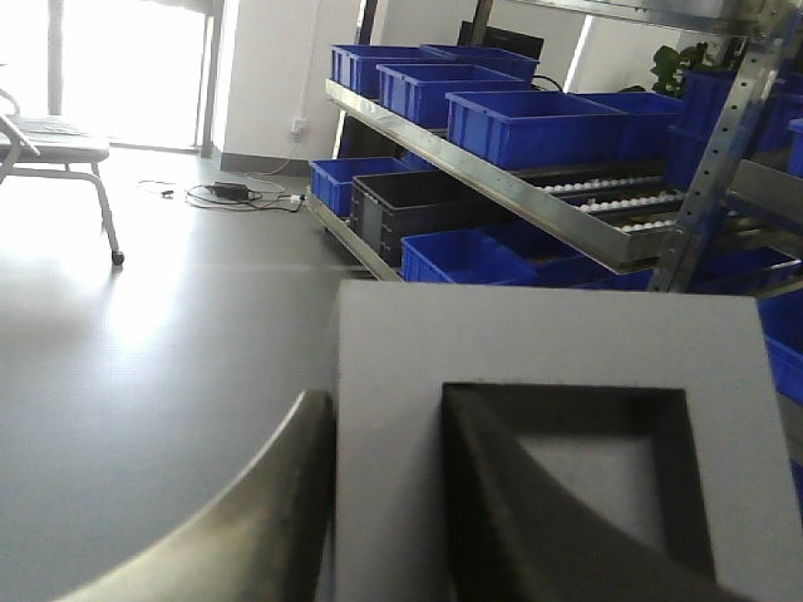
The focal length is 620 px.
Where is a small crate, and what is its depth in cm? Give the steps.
Pixel: (458, 256)
Edge pixels: (403, 253), (521, 259)
Apparent size = sqrt((521 - 403)^2 + (259 - 253)^2) = 118 px
Real size ≈ 41.2 cm
Distance from the camera = focal length * real size / apparent size = 620 * 41.2 / 118 = 216.5 cm
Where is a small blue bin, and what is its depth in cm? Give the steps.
Pixel: (497, 59)
Edge pixels: (442, 45), (535, 71)
Apparent size = sqrt((535 - 442)^2 + (71 - 45)^2) = 97 px
Real size ≈ 44.9 cm
Distance from the camera = focal length * real size / apparent size = 620 * 44.9 / 97 = 287.0 cm
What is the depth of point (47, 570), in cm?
121.2
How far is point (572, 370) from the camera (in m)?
0.116
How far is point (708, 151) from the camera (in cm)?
138.7
